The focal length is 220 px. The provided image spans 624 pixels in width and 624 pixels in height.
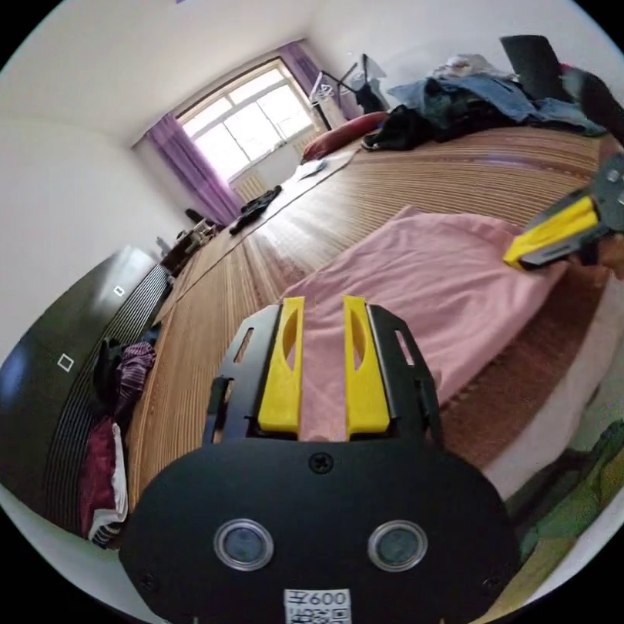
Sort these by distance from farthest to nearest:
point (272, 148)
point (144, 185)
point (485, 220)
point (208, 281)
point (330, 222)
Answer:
point (272, 148) → point (144, 185) → point (208, 281) → point (330, 222) → point (485, 220)

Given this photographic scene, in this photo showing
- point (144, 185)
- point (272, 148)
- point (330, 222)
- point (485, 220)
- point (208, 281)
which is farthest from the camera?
point (272, 148)

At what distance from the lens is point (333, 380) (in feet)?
1.037

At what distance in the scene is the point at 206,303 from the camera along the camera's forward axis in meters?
0.928

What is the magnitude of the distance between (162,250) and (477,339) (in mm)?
3399

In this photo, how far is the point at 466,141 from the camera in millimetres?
538

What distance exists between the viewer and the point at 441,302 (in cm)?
28.9

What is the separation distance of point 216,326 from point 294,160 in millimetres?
4899

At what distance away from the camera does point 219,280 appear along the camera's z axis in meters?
1.030

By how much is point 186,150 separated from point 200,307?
4.749m

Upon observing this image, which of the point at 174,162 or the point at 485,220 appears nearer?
the point at 485,220

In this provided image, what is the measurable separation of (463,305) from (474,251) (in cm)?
11.7

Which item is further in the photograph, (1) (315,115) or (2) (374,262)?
(1) (315,115)

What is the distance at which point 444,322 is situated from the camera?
0.269 metres

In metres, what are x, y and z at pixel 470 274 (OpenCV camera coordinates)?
(0.248, -0.056, 0.284)

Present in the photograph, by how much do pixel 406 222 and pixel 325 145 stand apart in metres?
1.619

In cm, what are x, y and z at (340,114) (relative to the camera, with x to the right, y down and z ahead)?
(46.8, -348.9, 287.2)

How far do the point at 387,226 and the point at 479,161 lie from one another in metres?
0.429

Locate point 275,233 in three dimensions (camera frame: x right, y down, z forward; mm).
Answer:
(-177, -370, 990)

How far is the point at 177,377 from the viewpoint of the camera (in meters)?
0.658

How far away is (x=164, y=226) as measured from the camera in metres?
3.233

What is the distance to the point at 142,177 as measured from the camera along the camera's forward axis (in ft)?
10.383

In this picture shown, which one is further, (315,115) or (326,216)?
(315,115)
